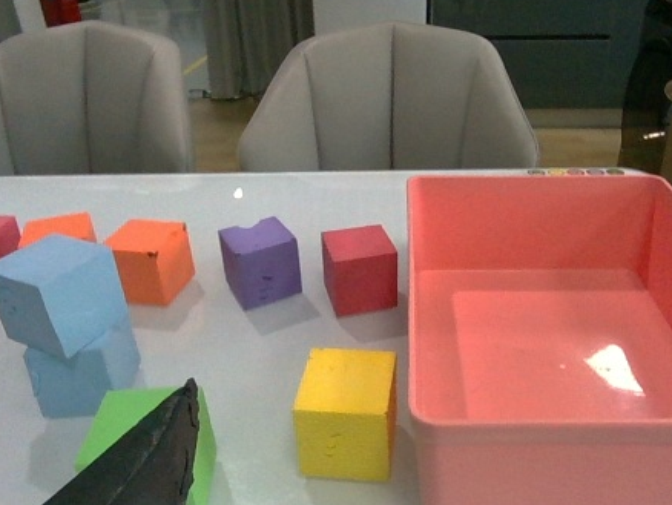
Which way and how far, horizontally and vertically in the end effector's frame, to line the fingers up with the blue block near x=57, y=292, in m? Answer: Left by 0.224 meters and down by 0.155 meters.
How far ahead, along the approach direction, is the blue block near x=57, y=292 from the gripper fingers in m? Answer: About 0.266 meters.
